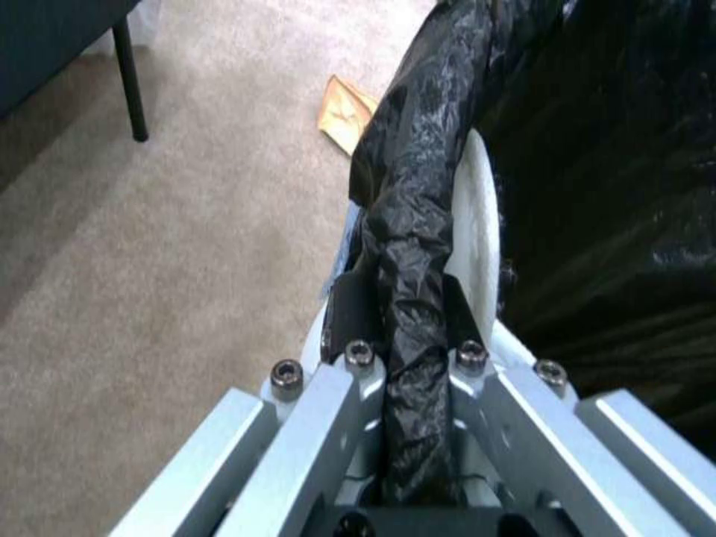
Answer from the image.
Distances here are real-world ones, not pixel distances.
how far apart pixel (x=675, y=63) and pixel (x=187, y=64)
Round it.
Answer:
0.90 meters.
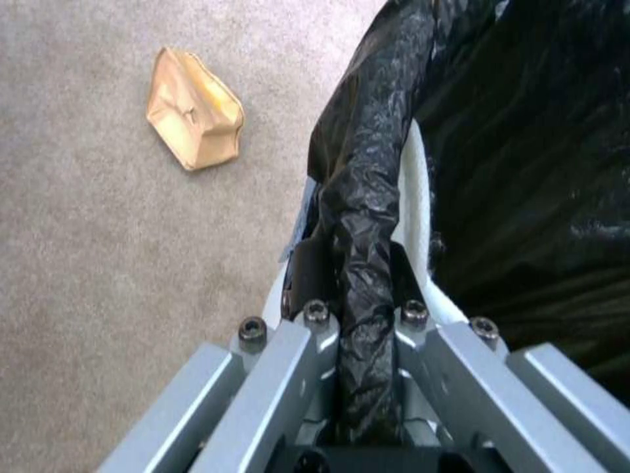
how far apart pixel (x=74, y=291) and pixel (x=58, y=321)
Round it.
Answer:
0.03 meters.
